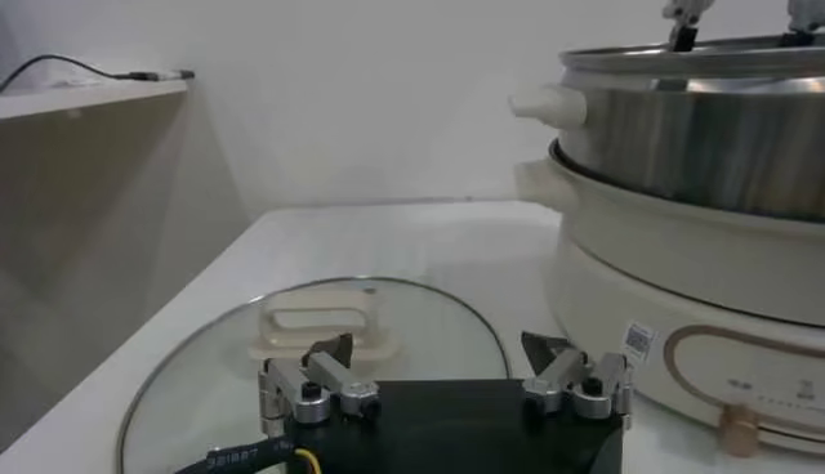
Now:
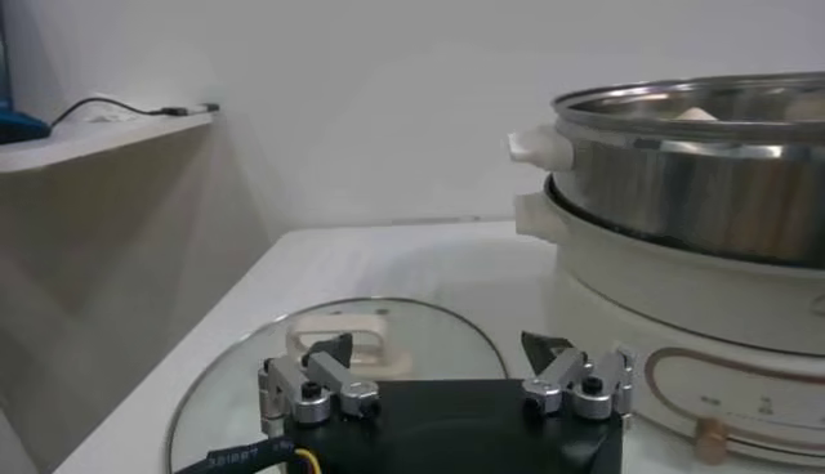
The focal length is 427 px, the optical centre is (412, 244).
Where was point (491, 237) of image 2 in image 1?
[485, 217]
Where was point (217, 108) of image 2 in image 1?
[192, 76]
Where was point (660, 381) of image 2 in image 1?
[681, 364]
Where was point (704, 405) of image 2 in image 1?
[732, 389]
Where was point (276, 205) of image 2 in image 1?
[257, 182]
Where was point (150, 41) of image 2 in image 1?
out of view
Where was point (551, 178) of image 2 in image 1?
[556, 144]
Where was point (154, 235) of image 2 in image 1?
[126, 213]
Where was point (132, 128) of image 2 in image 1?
[96, 91]
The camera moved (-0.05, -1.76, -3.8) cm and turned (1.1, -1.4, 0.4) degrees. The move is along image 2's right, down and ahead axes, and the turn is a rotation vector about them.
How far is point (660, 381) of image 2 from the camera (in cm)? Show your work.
In image 1: (681, 364)
Lens distortion: small
With the camera's turn undone = (681, 364) rotated by (-1.1, 1.4, -0.4) degrees = (698, 373)
Shift in x = 698 - 660 = 38 px
Pixels from centre = 698 - 412 = 286 px
Depth = (focal length × move right - pixels from centre × move ahead) / shift = (427 × (-0.05) - 286 × (-3.8)) / 38 = (-21.35 - (-1086.8)) / 38 = 1065.45 / 38 = 28.0 cm
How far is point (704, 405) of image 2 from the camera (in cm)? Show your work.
In image 1: (732, 389)
Lens distortion: small
With the camera's turn undone = (732, 389) rotated by (-1.1, 1.4, -0.4) degrees = (752, 399)
Shift in x = 752 - 704 = 48 px
Pixels from centre = 752 - 412 = 340 px
Depth = (focal length × move right - pixels from centre × move ahead) / shift = (427 × (-0.05) - 340 × (-3.8)) / 48 = (-21.35 - (-1292)) / 48 = 1270.65 / 48 = 26.5 cm
